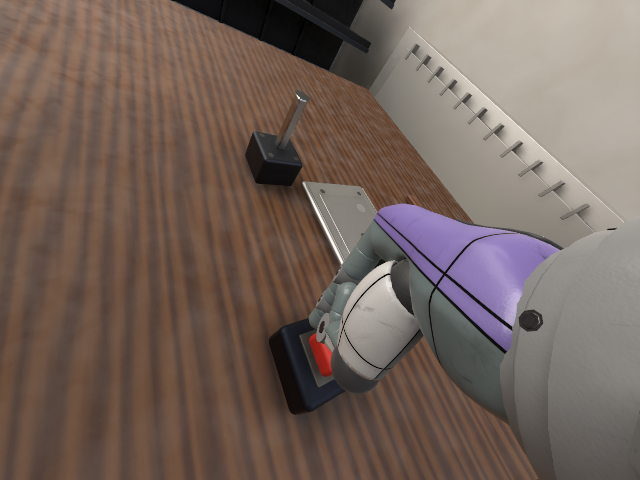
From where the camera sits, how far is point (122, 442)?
0.206m

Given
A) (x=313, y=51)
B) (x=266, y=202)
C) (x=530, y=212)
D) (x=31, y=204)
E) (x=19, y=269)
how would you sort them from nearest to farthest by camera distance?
(x=19, y=269) → (x=31, y=204) → (x=266, y=202) → (x=530, y=212) → (x=313, y=51)

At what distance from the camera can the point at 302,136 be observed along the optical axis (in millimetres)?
645

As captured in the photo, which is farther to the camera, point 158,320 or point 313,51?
point 313,51

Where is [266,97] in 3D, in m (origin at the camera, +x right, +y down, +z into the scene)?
(-0.145, -0.386, 0.669)

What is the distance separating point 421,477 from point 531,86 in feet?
6.132

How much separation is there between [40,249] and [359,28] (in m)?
2.881

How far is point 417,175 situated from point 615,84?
1135 mm

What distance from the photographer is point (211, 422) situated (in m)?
0.240

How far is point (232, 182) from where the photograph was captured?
43.2 cm

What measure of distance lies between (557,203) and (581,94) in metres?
0.766

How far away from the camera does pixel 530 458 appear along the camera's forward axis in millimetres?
44

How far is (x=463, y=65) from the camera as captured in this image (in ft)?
5.304

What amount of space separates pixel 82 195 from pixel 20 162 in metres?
0.071

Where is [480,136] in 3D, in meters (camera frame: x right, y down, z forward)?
(0.717, -0.462, 1.102)

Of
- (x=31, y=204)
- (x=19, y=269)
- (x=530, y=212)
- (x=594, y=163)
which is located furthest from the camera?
(x=594, y=163)

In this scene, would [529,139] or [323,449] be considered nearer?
[323,449]

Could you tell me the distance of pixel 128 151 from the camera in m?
0.365

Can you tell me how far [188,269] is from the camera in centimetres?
31.2

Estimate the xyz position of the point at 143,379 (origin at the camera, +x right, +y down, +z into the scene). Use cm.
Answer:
(-16.7, 13.2, 23.4)

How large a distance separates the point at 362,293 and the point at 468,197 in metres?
1.283

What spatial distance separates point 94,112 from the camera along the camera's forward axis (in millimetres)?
375
